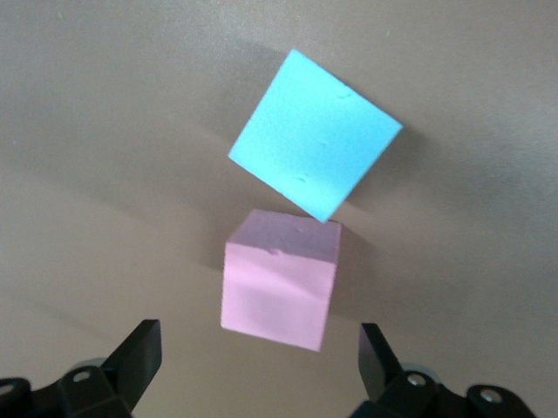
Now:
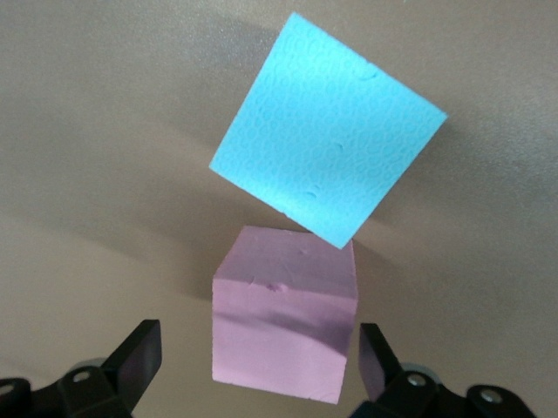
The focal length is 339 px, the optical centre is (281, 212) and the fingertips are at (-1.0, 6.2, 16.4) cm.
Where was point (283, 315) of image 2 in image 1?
[278, 274]
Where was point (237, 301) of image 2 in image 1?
[244, 262]
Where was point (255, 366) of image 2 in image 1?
[255, 316]
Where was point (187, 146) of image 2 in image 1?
[211, 141]
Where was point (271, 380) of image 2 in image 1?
[267, 328]
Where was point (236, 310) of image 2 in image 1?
[243, 269]
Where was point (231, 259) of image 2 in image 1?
[241, 231]
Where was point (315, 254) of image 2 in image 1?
[308, 232]
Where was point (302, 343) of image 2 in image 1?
[292, 298]
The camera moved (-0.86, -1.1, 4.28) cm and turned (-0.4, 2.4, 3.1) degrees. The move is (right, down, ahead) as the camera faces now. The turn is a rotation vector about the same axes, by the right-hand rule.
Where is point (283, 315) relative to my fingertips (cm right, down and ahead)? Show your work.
In image 1: (278, 274)
Lens distortion: small
Corrected for the turn = (278, 274) rotated by (0.4, -2.4, -3.1) degrees = (267, 272)
Shift in y = 272 − 315 = -43 px
Pixels from centre = 272 − 212 = 60 px
Depth = (focal length × move down − pixels from centre × move ahead) ÷ shift = (339 × (-1.1) − 60 × 4.28) ÷ (-43) = (-372.9 − 256.8) ÷ (-43) = -629.7 ÷ (-43) = 14.6 cm
Right of the camera = (x − centre x) × depth ÷ focal length = (283 − 281) × 14.6 ÷ 339 = 0.1 cm
Down from the camera = (y − centre y) × depth ÷ focal length = (315 − 212) × 14.6 ÷ 339 = 4.4 cm
Offset = (right, down, depth) − fingertips = (0.1, 4.4, 14.6) − (-1.0, 6.2, 16.4) = (1.1, -1.8, -1.8) cm
Would the fingertips close on that exact spot? no
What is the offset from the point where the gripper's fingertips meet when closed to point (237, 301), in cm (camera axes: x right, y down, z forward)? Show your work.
In image 1: (244, 262)
Lens distortion: small
Corrected for the turn = (244, 262) rotated by (0.4, -2.4, -3.1) degrees = (232, 262)
Shift in y = 262 − 301 = -39 px
Pixels from centre = 262 − 212 = 50 px
Depth = (focal length × move down − pixels from centre × move ahead) ÷ shift = (339 × (-1.1) − 50 × 4.28) ÷ (-39) = (-372.9 − 214) ÷ (-39) = -586.9 ÷ (-39) = 15.0 cm
Right of the camera = (x − centre x) × depth ÷ focal length = (237 − 281) × 15.0 ÷ 339 = -1.9 cm
Down from the camera = (y − centre y) × depth ÷ focal length = (301 − 212) × 15.0 ÷ 339 = 3.9 cm
Offset = (right, down, depth) − fingertips = (-1.9, 3.9, 15.0) − (-1.0, 6.2, 16.4) = (-0.9, -2.3, -1.4) cm
Would the fingertips close on that exact spot? no
